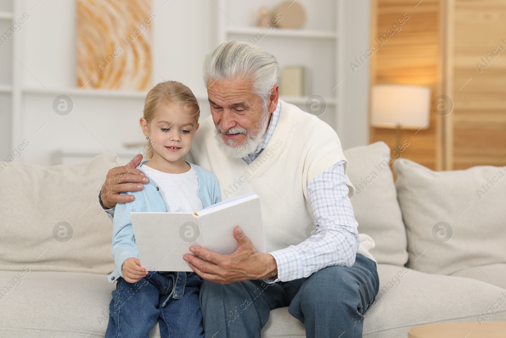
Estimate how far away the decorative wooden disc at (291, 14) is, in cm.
555.4
